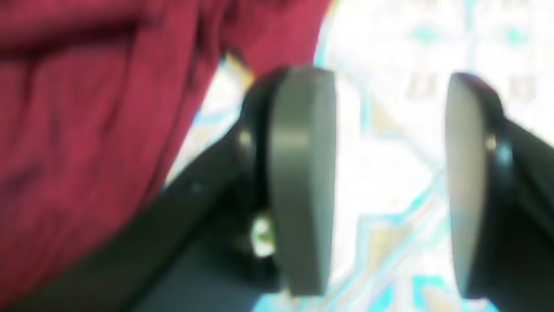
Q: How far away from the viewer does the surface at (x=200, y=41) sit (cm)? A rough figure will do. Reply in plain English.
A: Measured from the camera, the surface at (x=200, y=41) is 24 cm away.
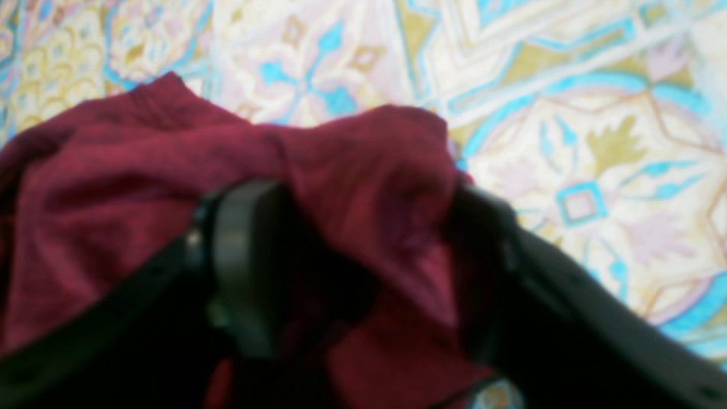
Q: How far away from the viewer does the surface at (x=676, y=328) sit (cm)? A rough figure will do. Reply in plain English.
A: Measured from the camera, the surface at (x=676, y=328) is 11 cm away.
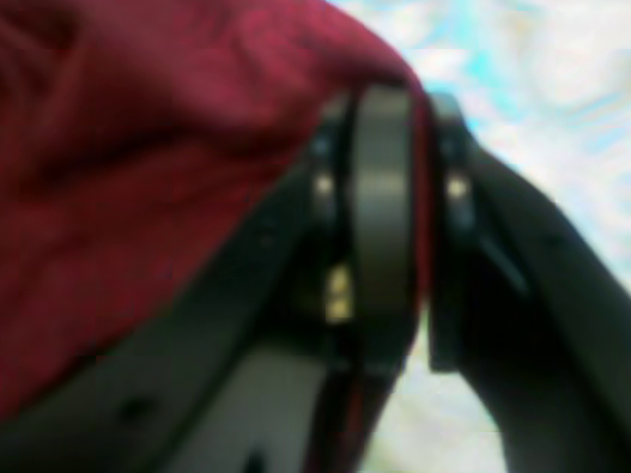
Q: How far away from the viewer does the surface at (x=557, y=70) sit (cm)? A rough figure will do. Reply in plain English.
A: Measured from the camera, the surface at (x=557, y=70) is 21 cm away.
